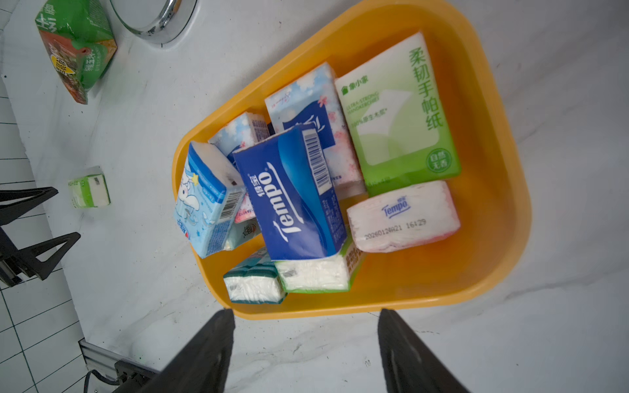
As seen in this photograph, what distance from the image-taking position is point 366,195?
0.484 feet

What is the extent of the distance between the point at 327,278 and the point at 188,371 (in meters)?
0.095

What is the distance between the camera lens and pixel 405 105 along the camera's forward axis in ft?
0.393

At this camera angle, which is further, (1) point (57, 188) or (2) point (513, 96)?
(1) point (57, 188)

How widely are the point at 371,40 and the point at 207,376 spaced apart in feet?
0.569

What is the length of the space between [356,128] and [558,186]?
138 millimetres

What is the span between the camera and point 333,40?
0.131m

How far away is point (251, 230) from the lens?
22.3 cm

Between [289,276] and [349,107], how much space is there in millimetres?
114

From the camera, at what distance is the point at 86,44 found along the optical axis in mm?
274

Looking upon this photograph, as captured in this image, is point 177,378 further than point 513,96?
No

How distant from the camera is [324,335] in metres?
0.245

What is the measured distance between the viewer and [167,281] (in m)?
0.360

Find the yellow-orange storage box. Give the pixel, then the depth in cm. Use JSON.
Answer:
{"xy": [494, 137], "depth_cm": 10.9}

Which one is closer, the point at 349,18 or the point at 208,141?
the point at 349,18

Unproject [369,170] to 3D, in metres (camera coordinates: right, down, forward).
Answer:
(0.039, -0.015, 0.136)

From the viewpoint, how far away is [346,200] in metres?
0.152

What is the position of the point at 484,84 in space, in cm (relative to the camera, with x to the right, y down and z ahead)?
(8.5, -4.9, 10.4)
